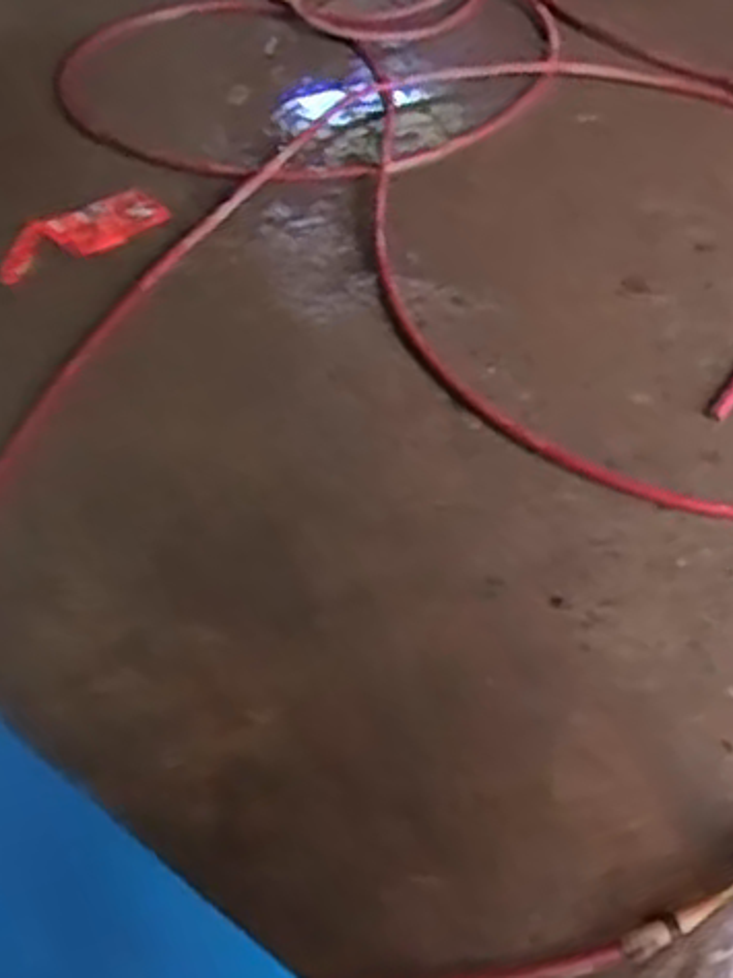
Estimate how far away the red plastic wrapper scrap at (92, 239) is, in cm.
159.0
